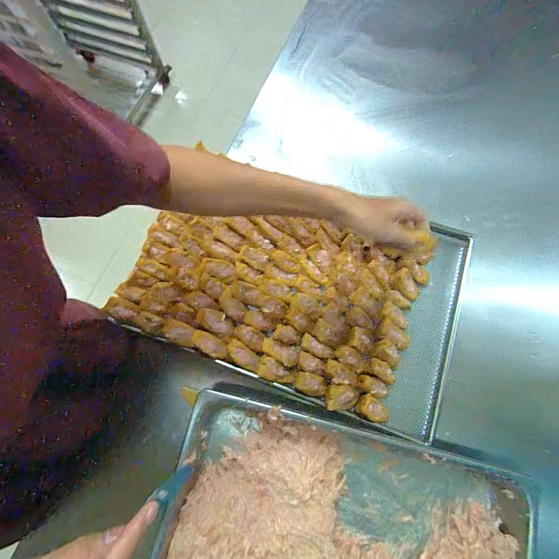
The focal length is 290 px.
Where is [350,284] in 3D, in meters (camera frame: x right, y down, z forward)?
(0.137, 0.011, 0.560)

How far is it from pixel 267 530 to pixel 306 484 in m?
0.09

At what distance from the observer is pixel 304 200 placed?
372 millimetres

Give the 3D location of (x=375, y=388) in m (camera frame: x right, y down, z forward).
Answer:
(0.164, 0.186, 0.496)

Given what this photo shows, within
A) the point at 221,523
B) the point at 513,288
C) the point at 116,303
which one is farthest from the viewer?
the point at 513,288

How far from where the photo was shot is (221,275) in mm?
575

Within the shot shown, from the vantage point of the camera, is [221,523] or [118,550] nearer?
[118,550]

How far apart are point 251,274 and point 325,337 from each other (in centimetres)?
18.3

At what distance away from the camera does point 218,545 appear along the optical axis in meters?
0.44

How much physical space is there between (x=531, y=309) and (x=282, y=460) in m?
0.59

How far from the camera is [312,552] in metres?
0.44

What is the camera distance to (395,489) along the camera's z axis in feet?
1.61

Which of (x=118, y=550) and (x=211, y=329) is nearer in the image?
(x=118, y=550)

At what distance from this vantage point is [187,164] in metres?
0.35

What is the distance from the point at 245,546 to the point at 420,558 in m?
0.28

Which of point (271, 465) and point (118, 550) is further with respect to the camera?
point (271, 465)

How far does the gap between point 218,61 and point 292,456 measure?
627 mm

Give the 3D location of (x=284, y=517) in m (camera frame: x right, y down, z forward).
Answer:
(0.009, 0.375, 0.457)

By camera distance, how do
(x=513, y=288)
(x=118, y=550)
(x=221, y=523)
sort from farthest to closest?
(x=513, y=288)
(x=221, y=523)
(x=118, y=550)

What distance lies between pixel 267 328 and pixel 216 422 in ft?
0.63

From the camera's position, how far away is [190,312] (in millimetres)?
535

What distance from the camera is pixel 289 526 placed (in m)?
0.45

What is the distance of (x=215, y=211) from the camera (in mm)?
390
